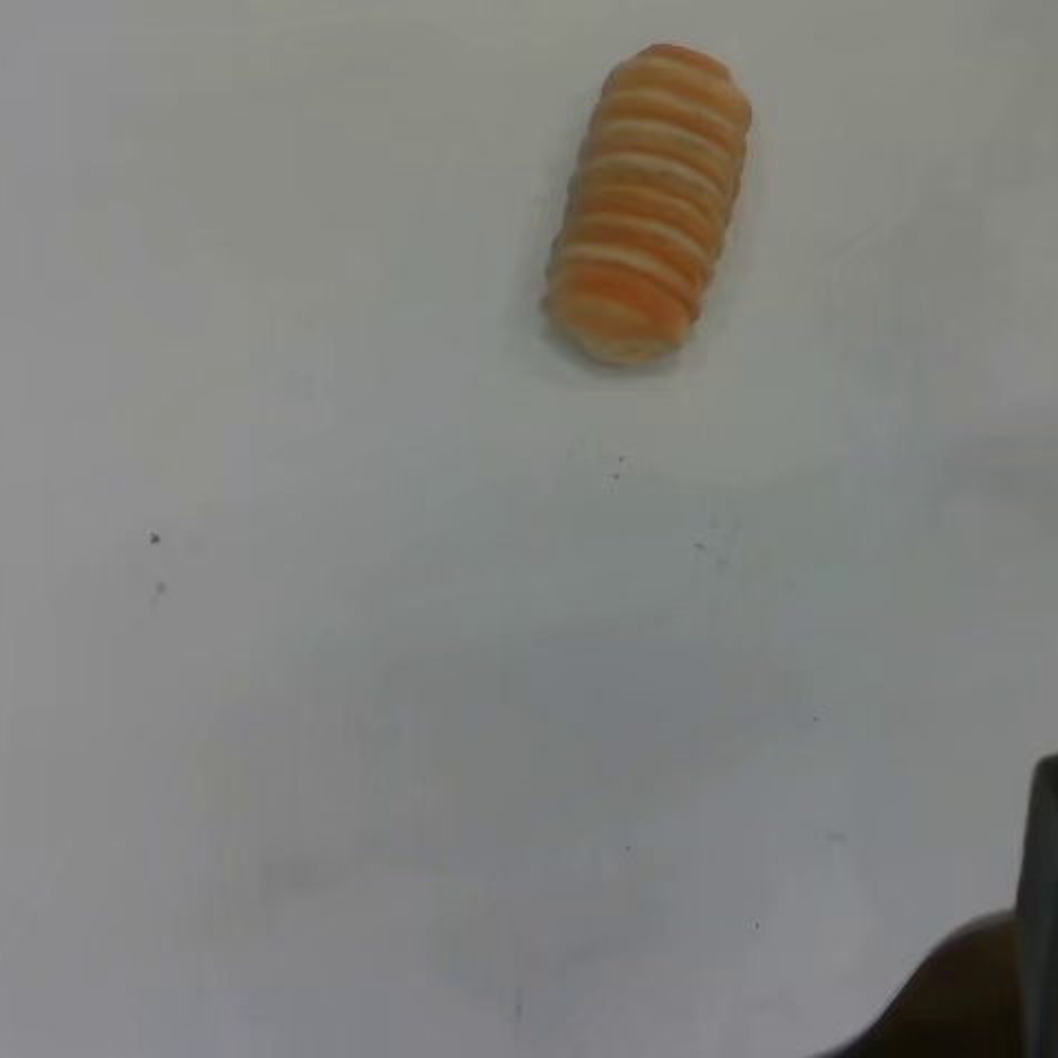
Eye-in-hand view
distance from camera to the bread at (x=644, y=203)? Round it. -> That's 50 cm.
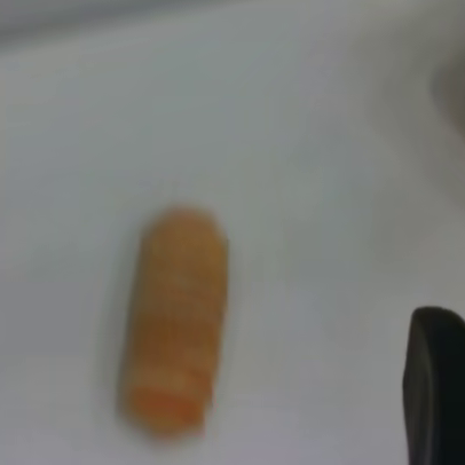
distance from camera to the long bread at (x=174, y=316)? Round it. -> That's 43 cm.
